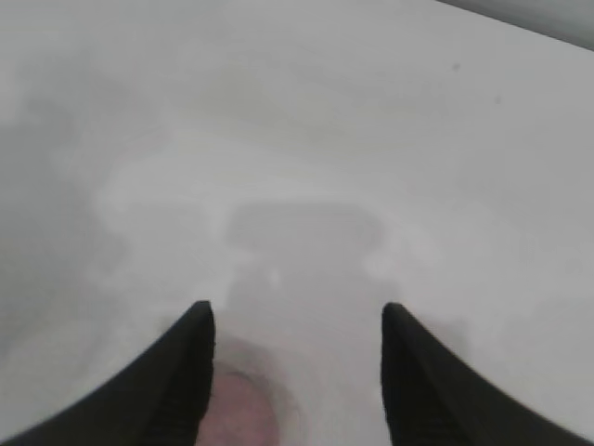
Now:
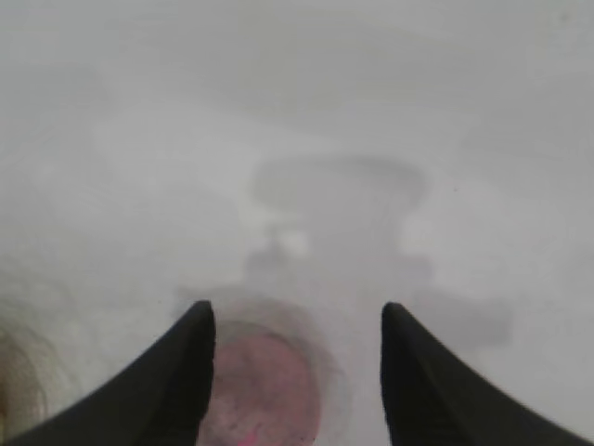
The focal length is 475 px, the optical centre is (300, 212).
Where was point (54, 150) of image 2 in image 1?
[38, 192]
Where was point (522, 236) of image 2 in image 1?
[463, 285]
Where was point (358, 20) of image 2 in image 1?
[324, 92]
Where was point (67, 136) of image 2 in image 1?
[52, 179]
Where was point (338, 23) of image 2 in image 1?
[307, 93]
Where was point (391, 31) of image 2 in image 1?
[352, 102]
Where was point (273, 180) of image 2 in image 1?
[244, 228]
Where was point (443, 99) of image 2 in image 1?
[395, 163]
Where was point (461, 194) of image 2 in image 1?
[411, 246]
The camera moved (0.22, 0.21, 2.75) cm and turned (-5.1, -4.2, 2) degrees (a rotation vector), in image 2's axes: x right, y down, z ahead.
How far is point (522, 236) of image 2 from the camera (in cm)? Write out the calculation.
Same point in image 1: (463, 285)
Lens distortion: small
Without the rotation = (463, 285) rotated by (5.1, 4.2, -2) degrees = (503, 237)
Shift in x = 503 − 522 = -19 px
Pixels from centre = 503 − 300 = 203 px
Depth = (focal length × move right − pixels from centre × move ahead) ÷ shift = (475 × 0.22 − 203 × 2.75) ÷ (-19) = (104.5 − 558.25) ÷ (-19) = -453.75 ÷ (-19) = 23.9 cm
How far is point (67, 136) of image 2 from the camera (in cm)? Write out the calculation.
Same point in image 1: (52, 179)
Lens distortion: small
Without the rotation = (52, 179) rotated by (5.1, 4.2, -2) degrees = (91, 146)
Shift in x = 91 − 67 = 24 px
Pixels from centre = 91 − 300 = -209 px
Depth = (focal length × move right − pixels from centre × move ahead) ÷ shift = (475 × 0.22 − (-209) × 2.75) ÷ 24 = (104.5 − (-574.75)) ÷ 24 = 679.25 ÷ 24 = 28.3 cm
